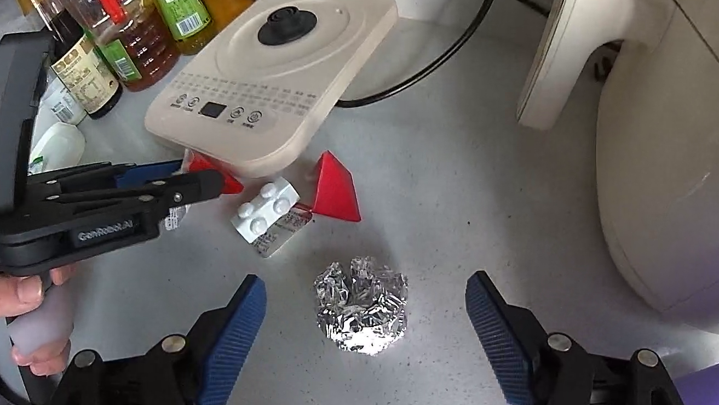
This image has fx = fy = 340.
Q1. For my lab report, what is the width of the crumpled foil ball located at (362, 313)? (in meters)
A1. My estimate is 0.040m.

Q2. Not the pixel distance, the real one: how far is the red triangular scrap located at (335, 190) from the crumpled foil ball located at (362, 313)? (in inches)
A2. roughly 3.0in

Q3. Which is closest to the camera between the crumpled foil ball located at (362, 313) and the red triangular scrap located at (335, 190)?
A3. The crumpled foil ball is closest.

